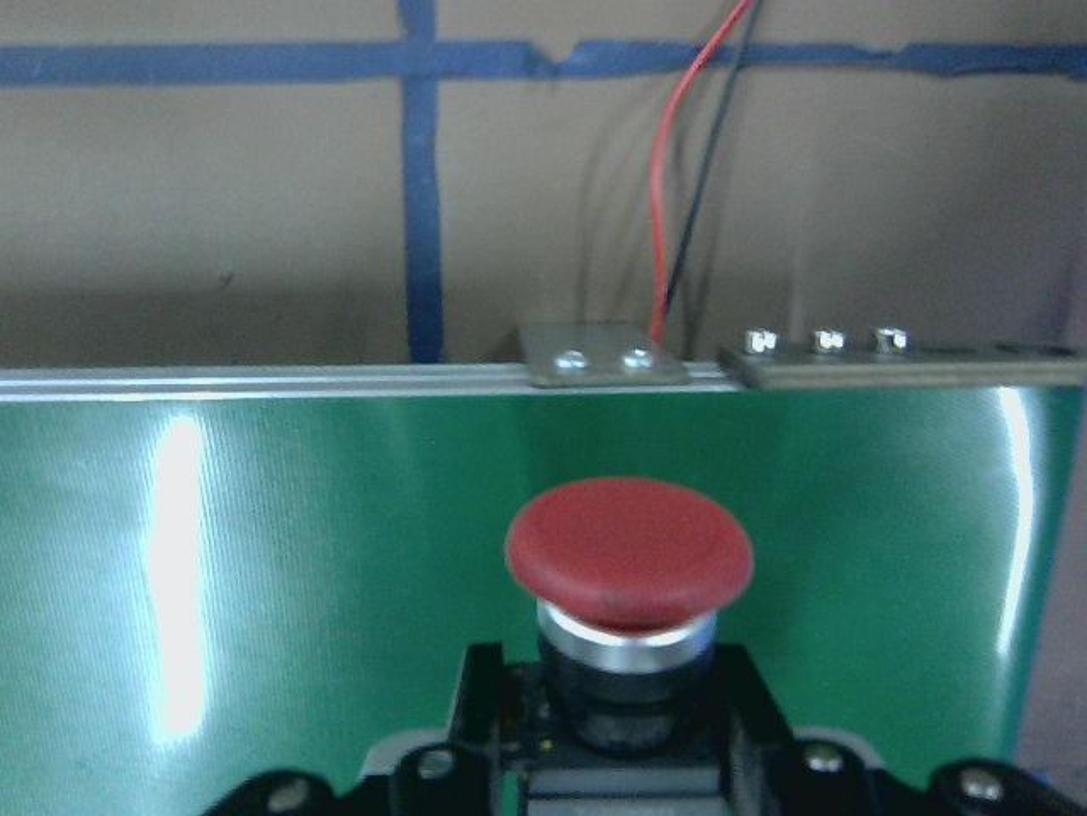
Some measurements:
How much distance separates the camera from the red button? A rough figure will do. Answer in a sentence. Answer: Along the camera's viewing axis, the red button is 5in out.
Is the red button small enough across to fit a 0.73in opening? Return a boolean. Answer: False
